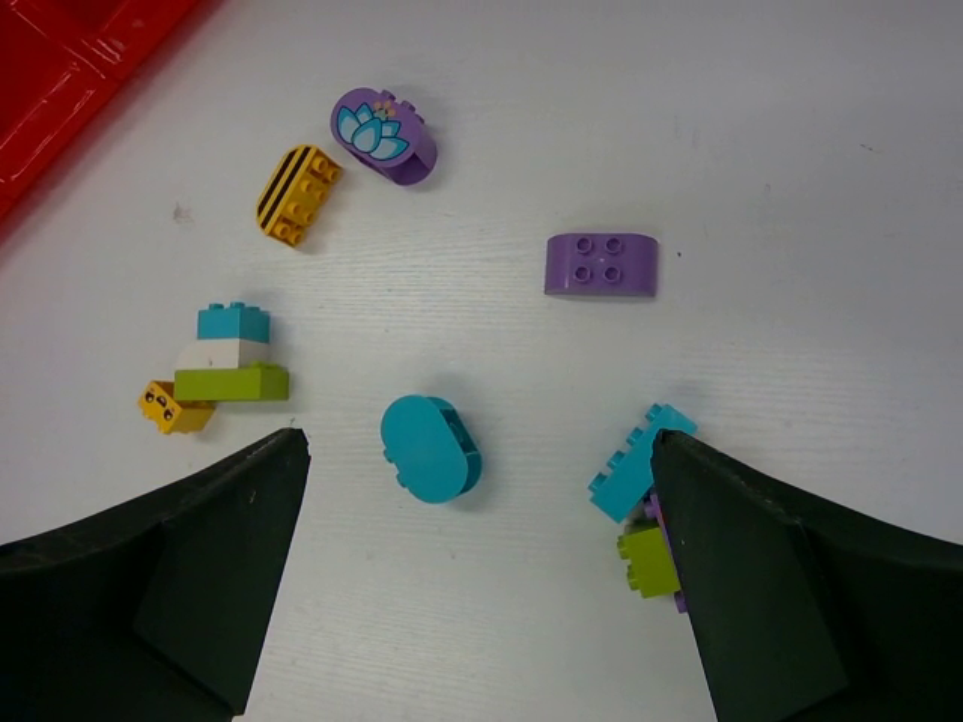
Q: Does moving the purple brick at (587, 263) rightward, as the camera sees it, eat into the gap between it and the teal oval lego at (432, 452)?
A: No.
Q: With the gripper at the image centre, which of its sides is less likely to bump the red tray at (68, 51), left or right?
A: Right.
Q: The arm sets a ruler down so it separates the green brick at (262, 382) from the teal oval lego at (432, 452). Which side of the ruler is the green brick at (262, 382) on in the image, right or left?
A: Left.
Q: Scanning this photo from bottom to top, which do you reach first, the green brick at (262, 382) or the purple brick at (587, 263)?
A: The green brick.
